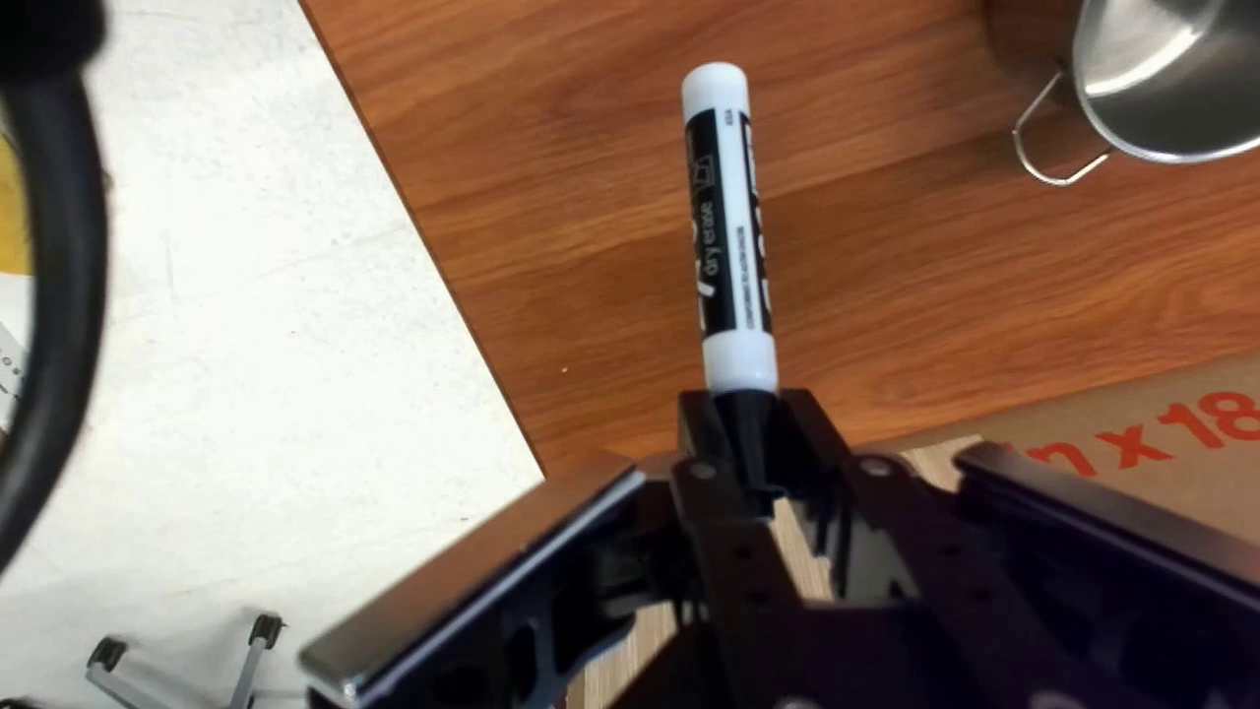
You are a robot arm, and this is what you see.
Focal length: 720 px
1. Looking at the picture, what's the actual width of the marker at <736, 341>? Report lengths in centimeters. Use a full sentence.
Side to side, the width of the marker at <736, 341> is about 1.7cm.
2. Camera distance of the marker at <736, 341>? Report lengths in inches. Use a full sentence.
The z-distance from the camera to the marker at <736, 341> is 6.6in.
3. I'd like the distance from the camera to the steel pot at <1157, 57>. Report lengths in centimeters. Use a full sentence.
The steel pot at <1157, 57> appears at a camera distance of 27.4cm.
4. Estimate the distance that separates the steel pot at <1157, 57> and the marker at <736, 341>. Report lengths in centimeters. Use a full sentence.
The distance separating the steel pot at <1157, 57> and the marker at <736, 341> is roughly 23.2cm.
